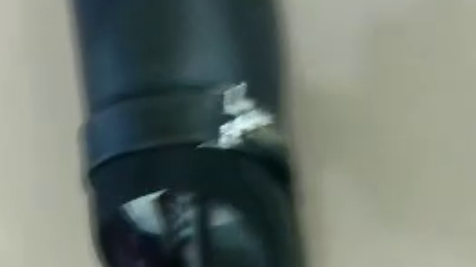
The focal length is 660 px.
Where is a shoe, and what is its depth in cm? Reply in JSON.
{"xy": [175, 79], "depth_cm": 24.0}
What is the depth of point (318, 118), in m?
0.313
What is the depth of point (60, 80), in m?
0.329
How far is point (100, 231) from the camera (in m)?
0.248
